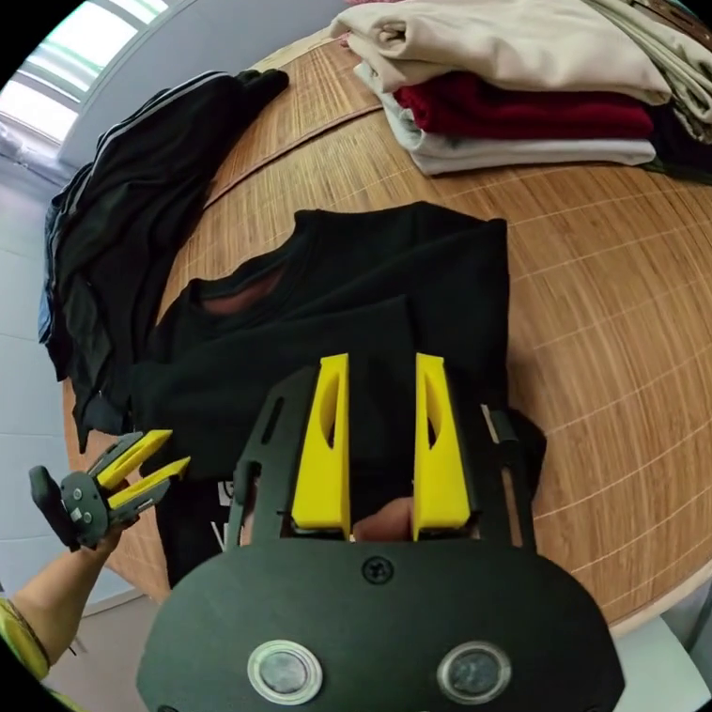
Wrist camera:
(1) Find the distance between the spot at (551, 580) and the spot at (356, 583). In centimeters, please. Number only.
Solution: 4.3
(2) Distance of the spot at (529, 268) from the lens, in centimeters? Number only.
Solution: 16.6
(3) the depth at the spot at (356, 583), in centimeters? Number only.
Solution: 4.0
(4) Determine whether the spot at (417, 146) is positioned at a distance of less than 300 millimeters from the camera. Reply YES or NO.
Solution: YES
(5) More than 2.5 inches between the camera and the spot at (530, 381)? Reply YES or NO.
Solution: YES
